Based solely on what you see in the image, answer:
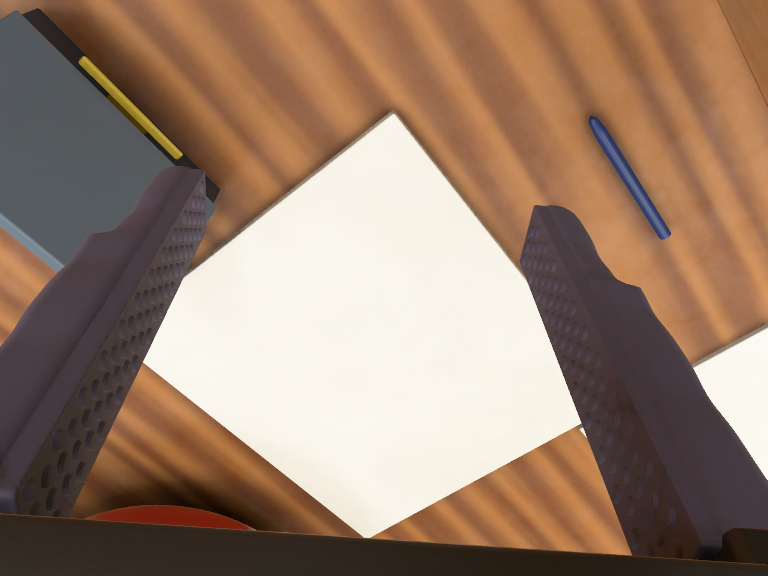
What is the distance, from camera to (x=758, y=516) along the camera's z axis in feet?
0.276

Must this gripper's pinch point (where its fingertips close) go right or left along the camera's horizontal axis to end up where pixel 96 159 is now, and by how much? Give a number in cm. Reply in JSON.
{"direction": "left", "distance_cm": 20.6}

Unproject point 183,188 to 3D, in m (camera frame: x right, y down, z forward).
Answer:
(-0.045, -0.022, 0.149)

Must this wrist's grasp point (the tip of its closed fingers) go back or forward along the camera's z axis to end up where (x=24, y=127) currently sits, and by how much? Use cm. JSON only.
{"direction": "forward", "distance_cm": 28.0}

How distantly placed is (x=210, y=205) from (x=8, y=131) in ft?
0.520

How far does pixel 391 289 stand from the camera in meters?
0.656

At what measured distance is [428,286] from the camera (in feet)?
2.150

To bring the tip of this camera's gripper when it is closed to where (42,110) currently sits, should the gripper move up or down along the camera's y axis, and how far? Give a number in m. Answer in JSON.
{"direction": "up", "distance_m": 0.106}

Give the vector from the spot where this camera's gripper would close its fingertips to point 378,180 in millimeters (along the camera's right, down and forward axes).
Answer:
(-1, -79, 428)

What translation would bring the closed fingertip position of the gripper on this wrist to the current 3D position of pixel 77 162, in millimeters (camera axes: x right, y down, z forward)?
(-214, -71, 302)

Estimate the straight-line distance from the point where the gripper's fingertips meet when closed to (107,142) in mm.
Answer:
396

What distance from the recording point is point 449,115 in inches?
22.75

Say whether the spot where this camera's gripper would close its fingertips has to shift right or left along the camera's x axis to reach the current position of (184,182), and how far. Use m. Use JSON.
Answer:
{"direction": "left", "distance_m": 0.042}

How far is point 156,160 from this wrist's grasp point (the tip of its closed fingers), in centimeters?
40.7

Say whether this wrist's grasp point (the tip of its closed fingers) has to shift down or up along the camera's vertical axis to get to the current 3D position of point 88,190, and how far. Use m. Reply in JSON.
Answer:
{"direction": "up", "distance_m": 0.051}

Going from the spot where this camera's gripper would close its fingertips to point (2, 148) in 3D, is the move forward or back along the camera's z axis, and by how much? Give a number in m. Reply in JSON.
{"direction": "forward", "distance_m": 0.263}

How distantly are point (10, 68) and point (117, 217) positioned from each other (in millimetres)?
121

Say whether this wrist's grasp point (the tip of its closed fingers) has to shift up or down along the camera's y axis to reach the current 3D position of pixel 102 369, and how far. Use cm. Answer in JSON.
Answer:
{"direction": "down", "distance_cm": 3.0}

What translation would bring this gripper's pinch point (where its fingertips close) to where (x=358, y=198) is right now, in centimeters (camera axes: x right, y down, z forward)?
(-2.0, -6.4, 43.7)

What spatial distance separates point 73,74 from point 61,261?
15.3 centimetres
